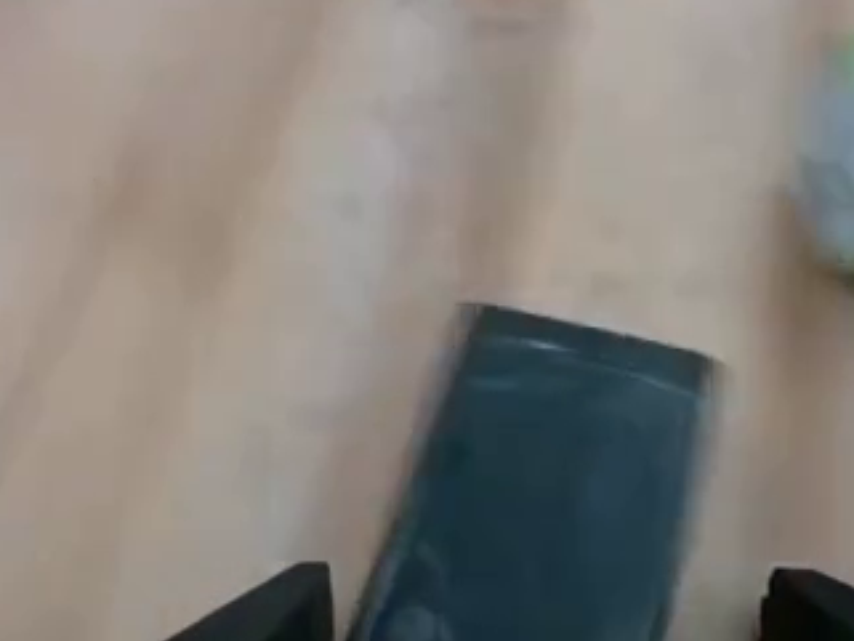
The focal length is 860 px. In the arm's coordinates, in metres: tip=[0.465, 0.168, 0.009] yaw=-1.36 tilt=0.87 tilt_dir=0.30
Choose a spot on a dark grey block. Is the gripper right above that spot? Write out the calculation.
Dark grey block: pixel (522, 613)
Going straight down, the gripper lands at: (541, 596)
Error right in the picture: about -0.002 m
Error up in the picture: about -0.008 m
Picture right, in the arm's axes = (cos(yaw), sin(yaw)) = (cos(-1.36), sin(-1.36)) = (0.209, -0.978)
Picture up, in the arm's axes = (-sin(yaw), cos(yaw)) = (0.978, 0.209)
Move = error right * picture right + error up * picture up = -0.002 * (0.209, -0.978) + (-0.008) * (0.978, 0.209) = (-0.008, 0.000) m
New position = tip + move = (0.465, 0.168) + (-0.008, 0.000) = (0.457, 0.168) m
Length of the move = sqrt((-0.008)^2 + 0.000^2) = 0.008 m
Lined up (within 0.02 m)? 0.008 < 0.02, so yes
